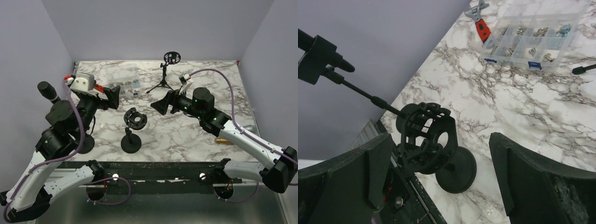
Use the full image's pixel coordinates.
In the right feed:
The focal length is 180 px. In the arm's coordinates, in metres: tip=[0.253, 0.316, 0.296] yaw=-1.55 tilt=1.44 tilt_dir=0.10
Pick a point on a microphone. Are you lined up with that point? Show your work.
Microphone: pixel (306, 41)
Going straight down, the gripper lands at: (522, 186)
Offset right in the image ≈ -0.273 m
Offset up in the image ≈ 0.243 m
Image right, in the arm's axes = (cos(yaw), sin(yaw)) = (cos(-1.55), sin(-1.55)) = (0.021, -1.000)
Image up, in the arm's axes = (-sin(yaw), cos(yaw)) = (1.000, 0.021)
Move = offset right × image right + offset up × image up = -0.273 × (0.021, -1.000) + 0.243 × (1.000, 0.021) = (0.237, 0.278) m
Goal = tip + move = (0.253, 0.316) + (0.237, 0.278) = (0.490, 0.594) m
Length of the move = √(0.237² + 0.278²) = 0.365 m
Lined up (within 0.02 m)? 0.365 ≥ 0.02, so no
